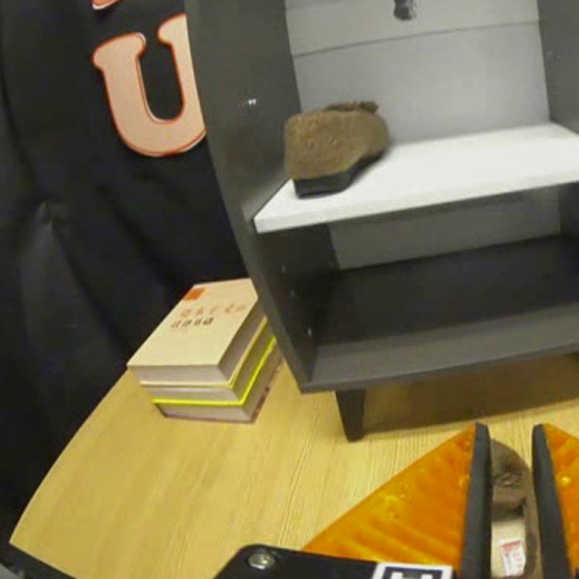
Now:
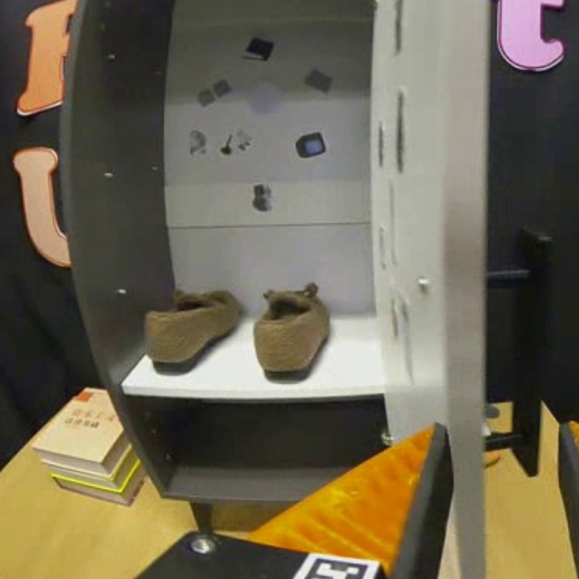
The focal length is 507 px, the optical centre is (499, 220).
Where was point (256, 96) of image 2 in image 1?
out of view
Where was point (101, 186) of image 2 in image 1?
out of view
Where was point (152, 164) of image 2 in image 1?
out of view
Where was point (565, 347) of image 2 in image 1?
out of view
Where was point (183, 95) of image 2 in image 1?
out of view
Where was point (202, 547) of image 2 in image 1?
on the gripper
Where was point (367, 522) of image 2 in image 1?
on the gripper
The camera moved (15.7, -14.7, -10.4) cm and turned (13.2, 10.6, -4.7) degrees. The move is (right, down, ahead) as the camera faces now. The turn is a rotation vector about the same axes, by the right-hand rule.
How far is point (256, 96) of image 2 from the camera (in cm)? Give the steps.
Match in image 1: out of view, so can't triangulate
Depth by eye ≈ 72.3 cm
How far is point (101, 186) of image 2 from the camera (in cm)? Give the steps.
Match in image 1: out of view, so can't triangulate
Depth by eye ≈ 46.6 cm
